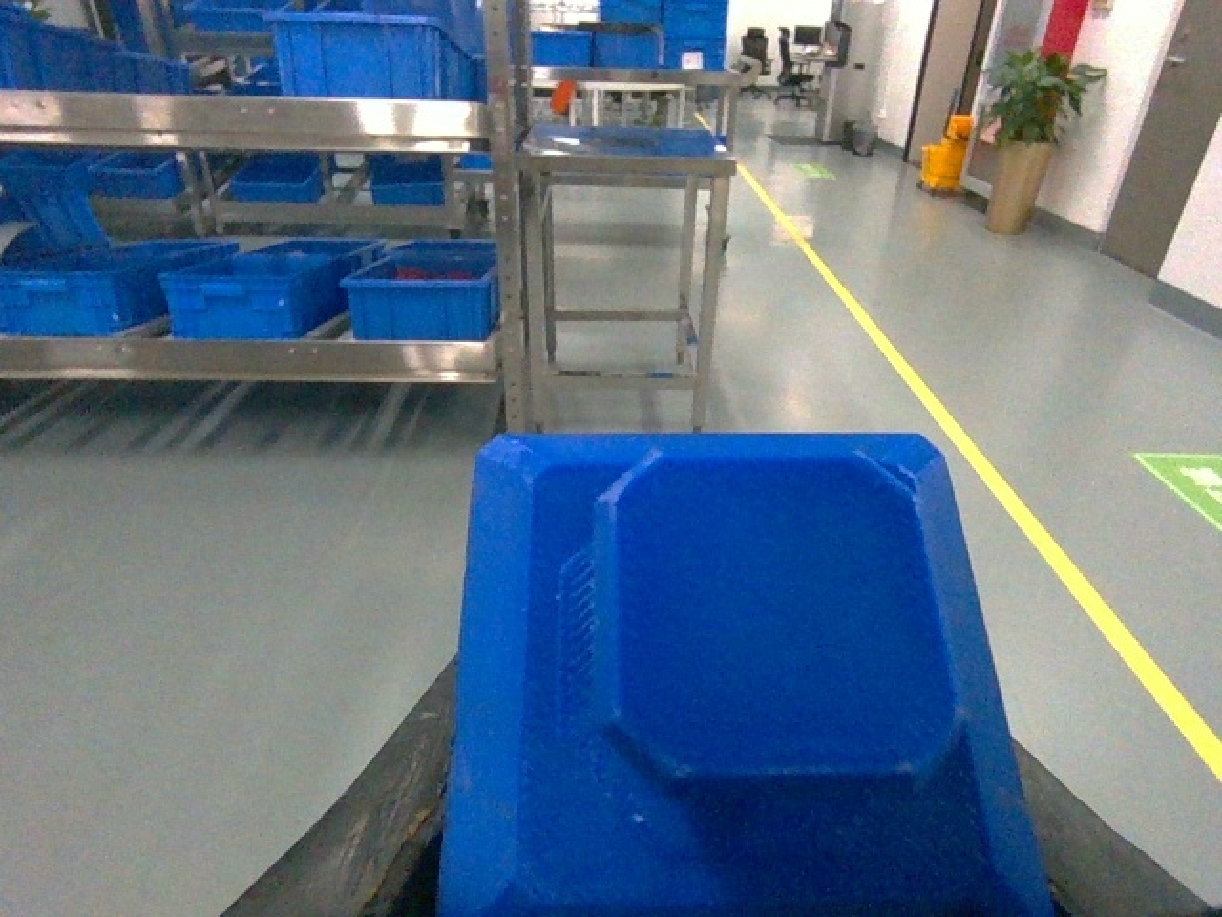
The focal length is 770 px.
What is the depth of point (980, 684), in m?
0.06
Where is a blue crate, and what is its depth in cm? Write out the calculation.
Position in the image: (392, 310)
Edges: (346, 291), (495, 291)
Span in pixels = 495 − 346 = 149 px
Physical span ≈ 36.5 cm
Depth = focal length × physical span / span in pixels = 770 × 36.5 / 149 = 188.6 cm
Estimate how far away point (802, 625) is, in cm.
6.3
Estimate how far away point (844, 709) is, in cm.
6.1
